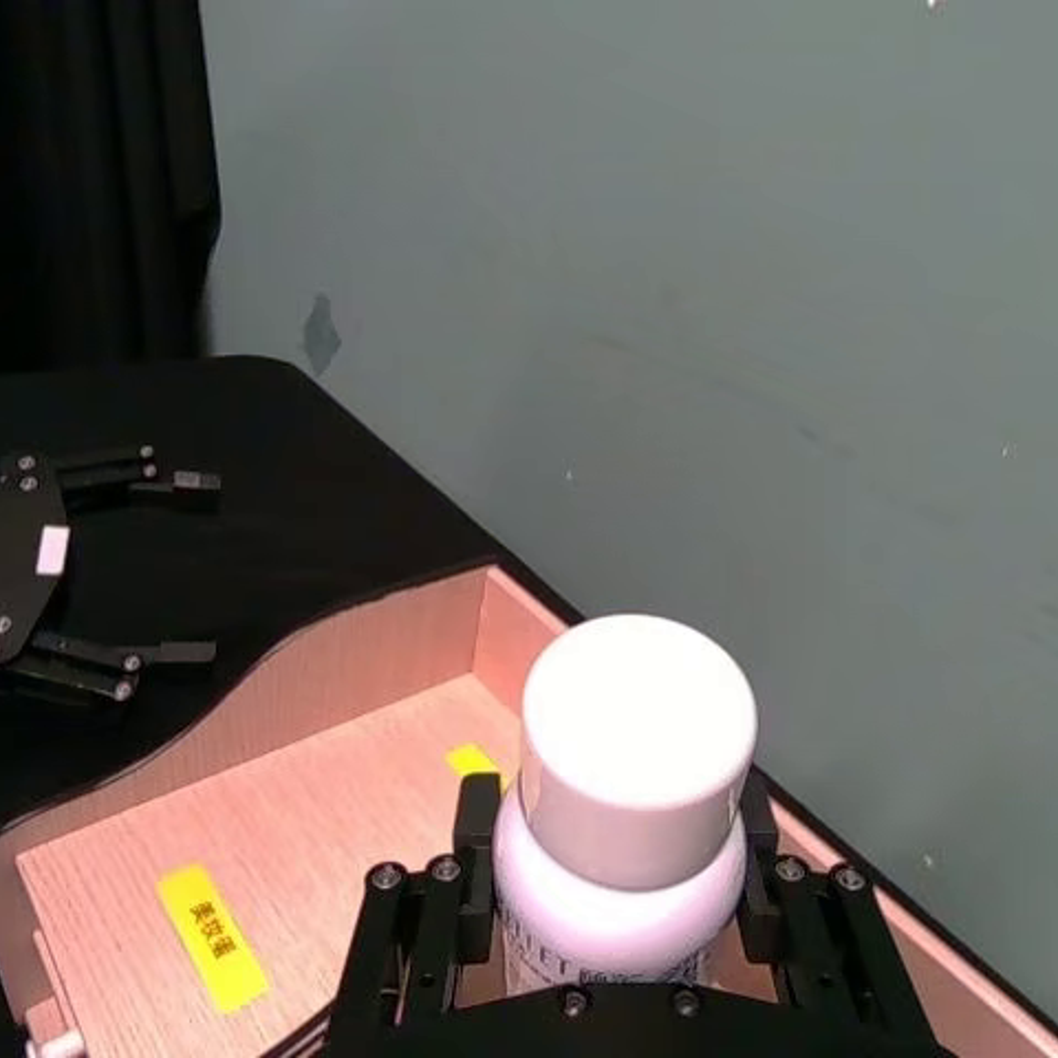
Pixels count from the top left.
Question: 0.02m wide hole, the rounded white cap @ [638, 706] pass or not
(yes/no)
Answer: no

